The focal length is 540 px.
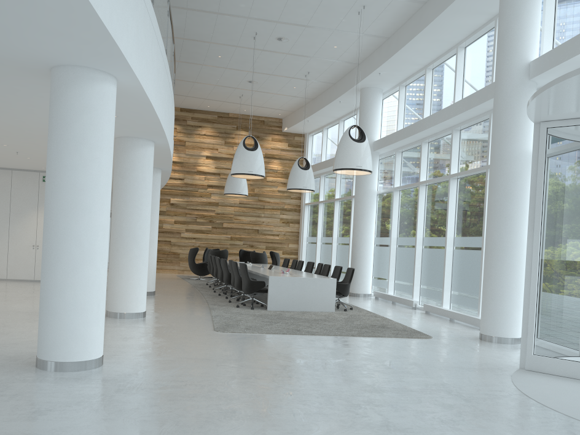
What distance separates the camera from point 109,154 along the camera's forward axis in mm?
5830

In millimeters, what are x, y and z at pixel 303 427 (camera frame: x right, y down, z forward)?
(107, 1633, 4150)

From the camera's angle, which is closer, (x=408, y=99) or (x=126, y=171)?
(x=126, y=171)

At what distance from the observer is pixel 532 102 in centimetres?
609

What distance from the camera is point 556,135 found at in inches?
267

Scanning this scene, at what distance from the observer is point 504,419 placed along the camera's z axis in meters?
4.61

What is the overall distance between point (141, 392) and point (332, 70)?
13.5m

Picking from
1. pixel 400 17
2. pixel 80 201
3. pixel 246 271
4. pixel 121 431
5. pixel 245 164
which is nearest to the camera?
pixel 121 431

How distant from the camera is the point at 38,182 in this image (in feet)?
50.0

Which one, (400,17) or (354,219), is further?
(354,219)

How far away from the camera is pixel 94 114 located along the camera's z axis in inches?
223

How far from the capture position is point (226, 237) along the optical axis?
2247cm

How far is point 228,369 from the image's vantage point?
594 cm

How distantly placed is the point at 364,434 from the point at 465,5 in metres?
9.12

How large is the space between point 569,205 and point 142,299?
6.78m

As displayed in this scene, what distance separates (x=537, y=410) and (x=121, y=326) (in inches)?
237

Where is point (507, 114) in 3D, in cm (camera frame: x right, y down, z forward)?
(354, -167, 898)

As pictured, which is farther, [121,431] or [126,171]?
[126,171]

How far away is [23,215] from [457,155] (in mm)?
11567

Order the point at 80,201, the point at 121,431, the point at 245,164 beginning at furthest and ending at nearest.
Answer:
the point at 245,164
the point at 80,201
the point at 121,431

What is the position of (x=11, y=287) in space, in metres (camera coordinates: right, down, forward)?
(-6.85, 1.72, 13.38)

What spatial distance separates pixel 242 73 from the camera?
17384mm

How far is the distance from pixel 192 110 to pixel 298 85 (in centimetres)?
591
